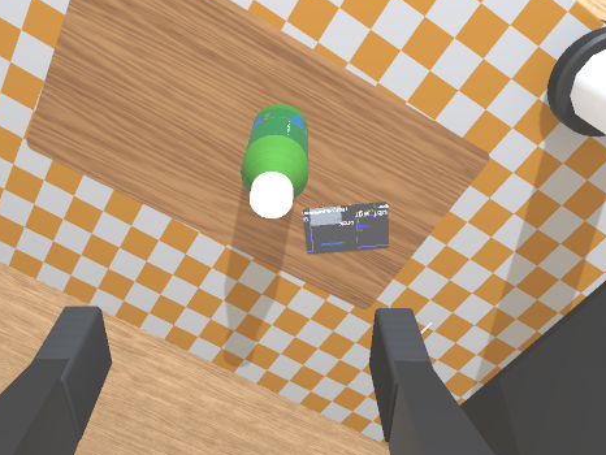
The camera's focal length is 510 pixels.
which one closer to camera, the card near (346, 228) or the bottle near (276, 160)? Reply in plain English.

In this photo, of the card near (346, 228) and the bottle near (276, 160), the one closer to the camera is the bottle.

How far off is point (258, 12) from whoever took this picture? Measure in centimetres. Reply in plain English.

The range from the camera to point (258, 12) is 43.3 cm.

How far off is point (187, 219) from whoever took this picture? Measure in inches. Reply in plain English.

In camera coordinates, point (187, 219) has a depth of 20.8 in.

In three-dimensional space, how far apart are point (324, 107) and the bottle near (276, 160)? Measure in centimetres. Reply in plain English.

Straight-line distance, point (324, 107) to the bottle near (276, 160): 12.6 cm.

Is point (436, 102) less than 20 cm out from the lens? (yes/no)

No.

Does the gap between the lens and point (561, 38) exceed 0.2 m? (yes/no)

Yes.

